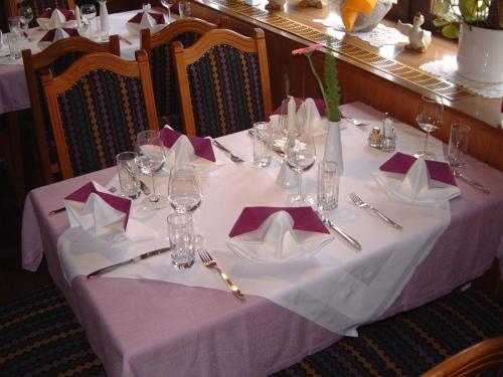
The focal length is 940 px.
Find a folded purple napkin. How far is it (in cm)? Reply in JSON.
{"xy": [264, 212], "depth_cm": 225.4}
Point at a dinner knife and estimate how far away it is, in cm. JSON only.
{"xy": [128, 261], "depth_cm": 218.9}
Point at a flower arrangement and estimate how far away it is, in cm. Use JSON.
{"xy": [329, 80], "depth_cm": 226.5}
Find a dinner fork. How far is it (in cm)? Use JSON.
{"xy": [374, 209], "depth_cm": 237.0}
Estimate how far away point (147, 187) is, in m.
2.51
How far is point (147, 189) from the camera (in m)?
2.50
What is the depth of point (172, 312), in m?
2.03
